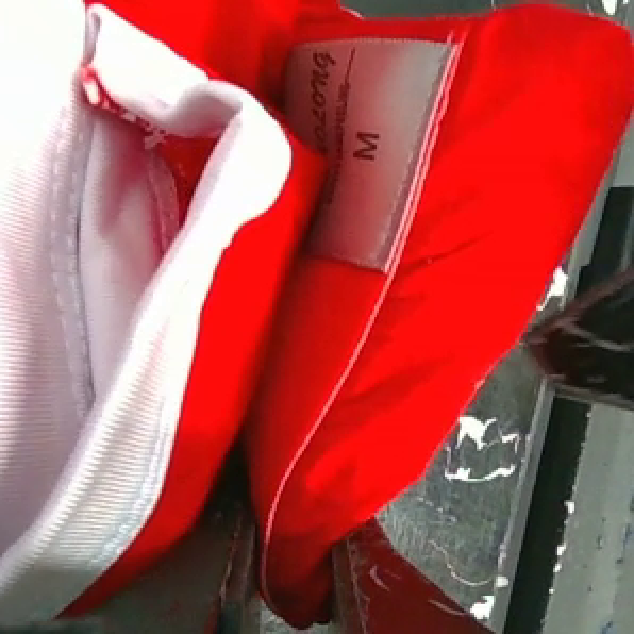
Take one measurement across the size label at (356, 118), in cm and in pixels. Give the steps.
Actual size: about 3.0 cm
Opposite edges: (325, 256), (375, 38)
Size in the image = sqrt((375 - 325)^2 + (256 - 38)^2) = 224 px
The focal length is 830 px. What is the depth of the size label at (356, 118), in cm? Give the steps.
Depth = focal length * actual size / size in the image = 830 * 3.0 / 224 = 11.1 cm
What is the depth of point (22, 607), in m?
0.09
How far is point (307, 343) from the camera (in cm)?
11.2
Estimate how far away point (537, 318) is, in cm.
25.5
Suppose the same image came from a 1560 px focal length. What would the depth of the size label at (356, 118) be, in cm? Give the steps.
Depth = focal length * actual size / size in the image = 1560 * 3.0 / 224 = 20.9 cm
